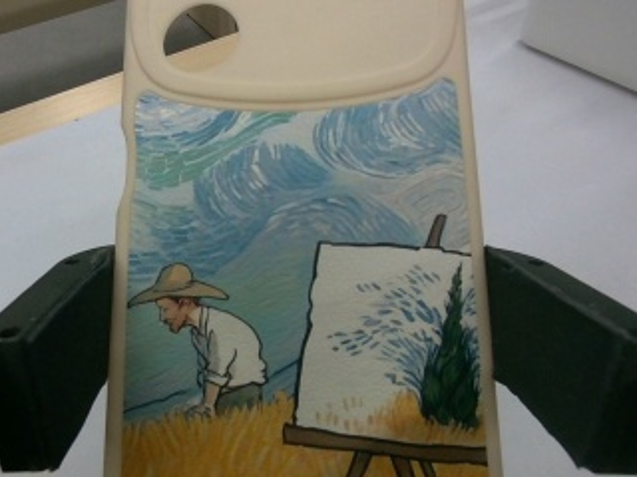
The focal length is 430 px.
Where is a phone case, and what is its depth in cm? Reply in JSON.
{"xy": [299, 348], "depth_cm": 7.6}
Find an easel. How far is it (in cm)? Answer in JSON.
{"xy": [367, 448], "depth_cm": 7.8}
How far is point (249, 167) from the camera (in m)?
0.081
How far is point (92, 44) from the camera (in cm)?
201.8
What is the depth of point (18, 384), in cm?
6.3
